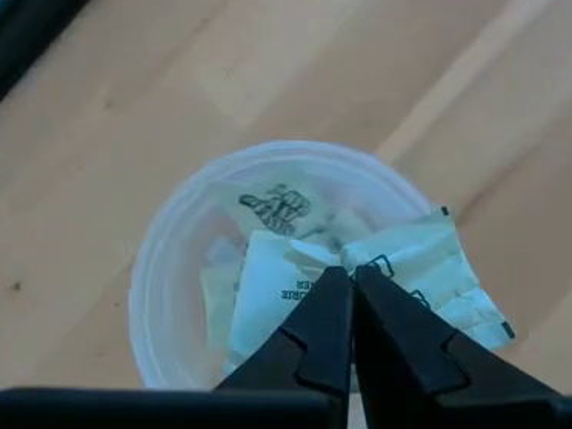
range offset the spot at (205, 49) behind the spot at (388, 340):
158mm
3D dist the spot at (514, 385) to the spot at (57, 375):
219mm
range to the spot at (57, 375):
226mm
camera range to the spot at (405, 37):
220mm
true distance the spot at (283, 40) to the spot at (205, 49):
37mm
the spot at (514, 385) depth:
58mm
